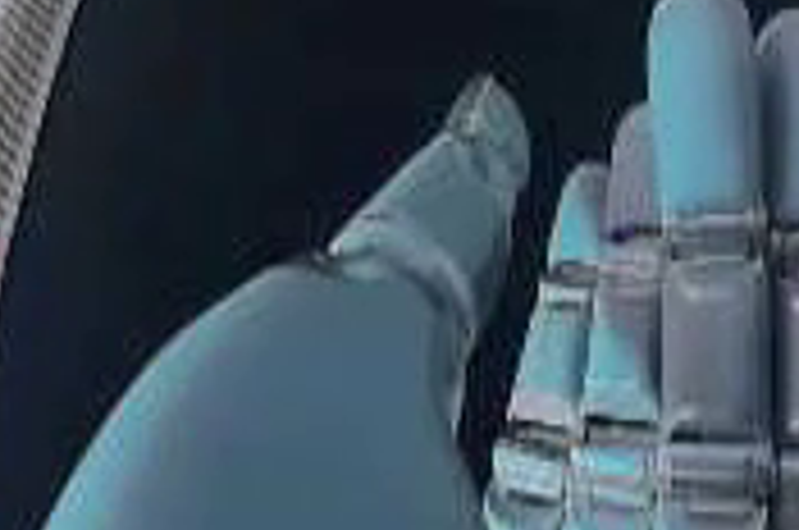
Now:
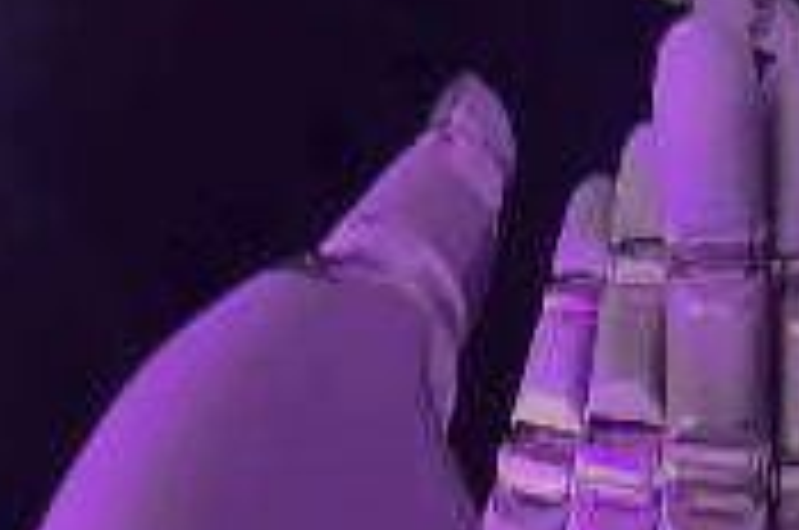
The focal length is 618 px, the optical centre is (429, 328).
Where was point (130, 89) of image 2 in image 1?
[222, 203]
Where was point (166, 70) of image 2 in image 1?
[259, 182]
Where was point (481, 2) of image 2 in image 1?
[586, 84]
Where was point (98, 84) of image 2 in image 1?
[189, 199]
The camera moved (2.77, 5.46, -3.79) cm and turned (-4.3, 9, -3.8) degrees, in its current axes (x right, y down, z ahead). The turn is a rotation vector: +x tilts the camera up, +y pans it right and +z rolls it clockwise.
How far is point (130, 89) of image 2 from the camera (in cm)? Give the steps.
In image 1: (222, 203)
Lens distortion: too large to triangulate
Depth by eye ≈ 87.0 cm
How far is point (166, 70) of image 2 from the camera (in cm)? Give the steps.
In image 1: (259, 182)
Lens distortion: too large to triangulate
Depth by eye ≈ 85.5 cm
